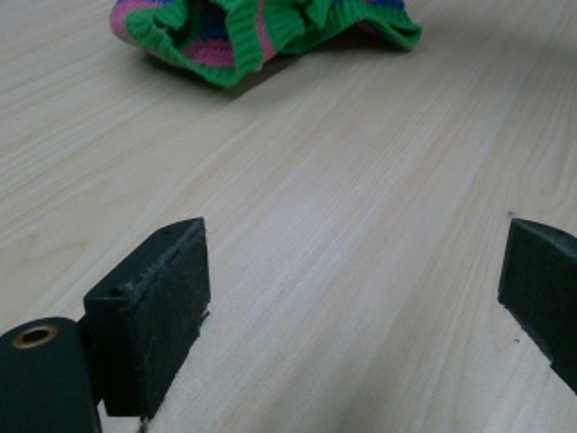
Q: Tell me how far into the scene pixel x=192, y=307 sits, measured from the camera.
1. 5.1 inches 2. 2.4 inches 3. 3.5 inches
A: 3. 3.5 inches
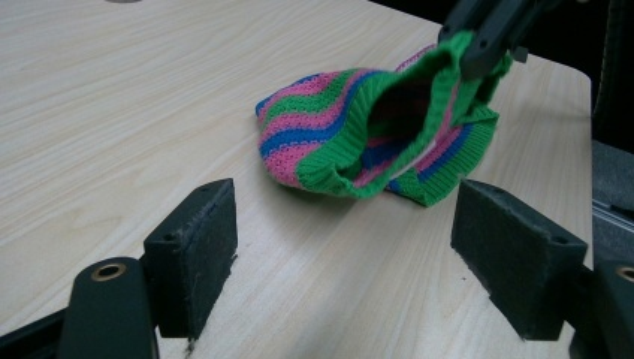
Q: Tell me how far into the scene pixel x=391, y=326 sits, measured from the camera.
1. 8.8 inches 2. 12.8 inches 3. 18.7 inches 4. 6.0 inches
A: 4. 6.0 inches
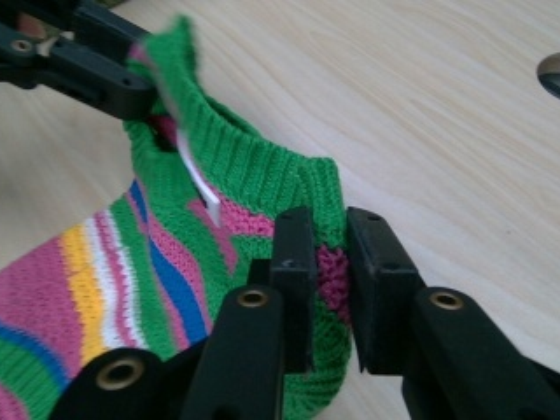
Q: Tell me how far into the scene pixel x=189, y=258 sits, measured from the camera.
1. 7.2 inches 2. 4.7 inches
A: 1. 7.2 inches
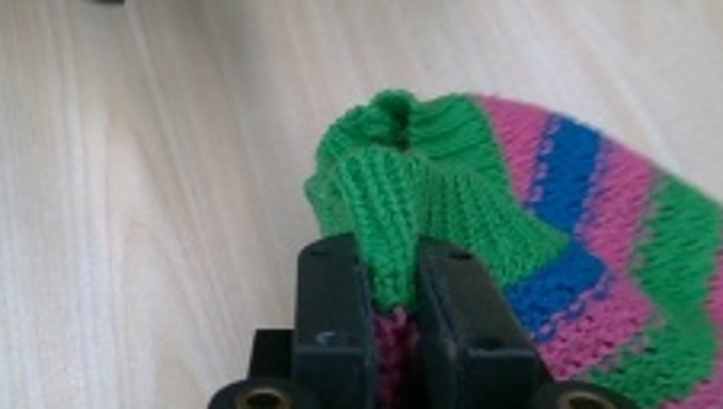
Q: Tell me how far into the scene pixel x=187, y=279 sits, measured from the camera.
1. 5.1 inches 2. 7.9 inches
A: 2. 7.9 inches
